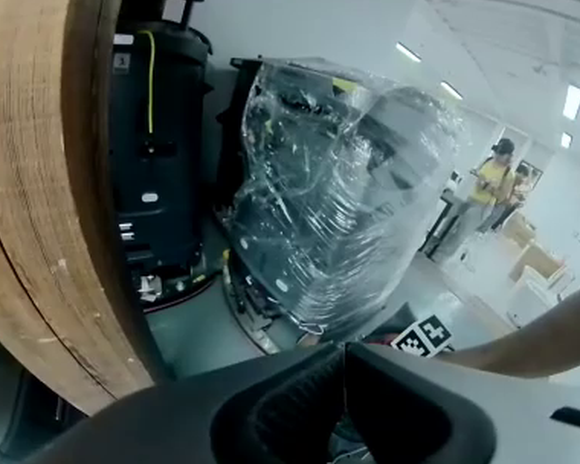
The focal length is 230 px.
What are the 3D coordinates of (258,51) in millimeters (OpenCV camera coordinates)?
(-263, -1194, 1337)

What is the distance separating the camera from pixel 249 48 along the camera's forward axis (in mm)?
1300

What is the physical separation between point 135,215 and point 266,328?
69.7cm

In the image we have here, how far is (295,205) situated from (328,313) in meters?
0.400

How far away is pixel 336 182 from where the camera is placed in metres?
0.550

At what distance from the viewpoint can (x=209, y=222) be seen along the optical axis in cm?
157.1

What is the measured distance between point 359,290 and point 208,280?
31.10 inches

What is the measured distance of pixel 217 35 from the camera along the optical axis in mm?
1172

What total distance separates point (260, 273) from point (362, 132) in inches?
25.11

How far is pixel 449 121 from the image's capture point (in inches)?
19.07

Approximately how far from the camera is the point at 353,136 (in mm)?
477

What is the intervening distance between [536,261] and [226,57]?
4698 mm

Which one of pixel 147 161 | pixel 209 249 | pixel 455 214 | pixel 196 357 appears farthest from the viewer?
pixel 455 214

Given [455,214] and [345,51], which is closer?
[345,51]

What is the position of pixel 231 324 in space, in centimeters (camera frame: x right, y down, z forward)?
(-28.4, 42.6, 105.7)

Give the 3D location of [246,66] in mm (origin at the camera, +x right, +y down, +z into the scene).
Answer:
(-285, -927, 1168)

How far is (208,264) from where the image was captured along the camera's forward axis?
1258 millimetres

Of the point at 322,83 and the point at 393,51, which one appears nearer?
the point at 322,83

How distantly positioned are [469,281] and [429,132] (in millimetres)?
2797

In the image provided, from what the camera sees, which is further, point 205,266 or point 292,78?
point 205,266

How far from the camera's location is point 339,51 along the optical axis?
1573 millimetres

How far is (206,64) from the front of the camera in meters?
0.706

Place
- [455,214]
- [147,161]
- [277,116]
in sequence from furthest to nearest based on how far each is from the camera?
[455,214] → [147,161] → [277,116]
